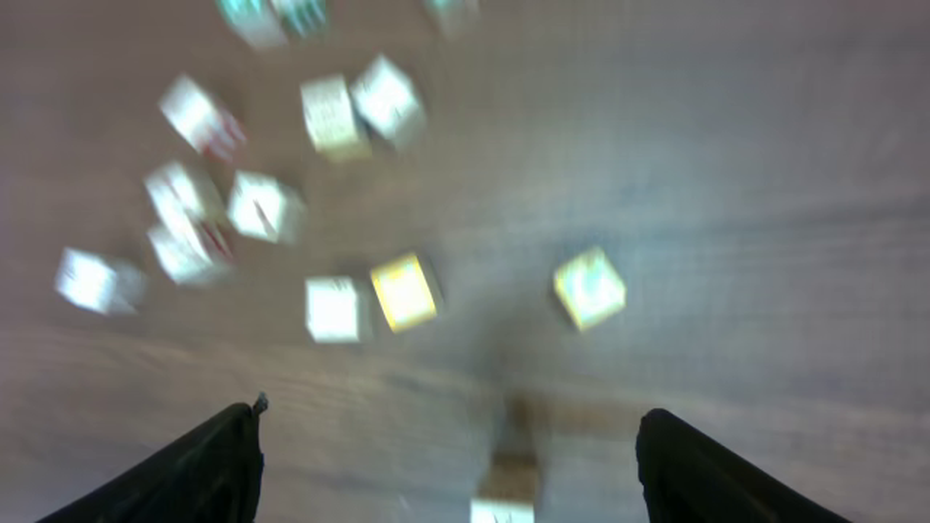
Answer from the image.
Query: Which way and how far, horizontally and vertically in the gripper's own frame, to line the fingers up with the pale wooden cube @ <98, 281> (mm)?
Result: The sideways and vertical offset from the gripper's axis to the pale wooden cube @ <98, 281> is 249 mm to the left and 74 mm down.
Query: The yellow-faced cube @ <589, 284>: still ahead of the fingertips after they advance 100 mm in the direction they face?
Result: Yes.
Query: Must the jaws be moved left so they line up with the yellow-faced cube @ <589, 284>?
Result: No.
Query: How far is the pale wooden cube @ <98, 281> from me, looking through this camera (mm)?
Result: Depth: 318 mm.
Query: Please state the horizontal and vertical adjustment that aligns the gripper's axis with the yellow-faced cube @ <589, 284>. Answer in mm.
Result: Go 69 mm to the right and 47 mm down.
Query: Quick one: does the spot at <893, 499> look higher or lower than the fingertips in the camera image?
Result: The spot at <893, 499> is lower in the camera image.
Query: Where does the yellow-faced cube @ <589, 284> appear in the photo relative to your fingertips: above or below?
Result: In the photo, the yellow-faced cube @ <589, 284> is above the fingertips.
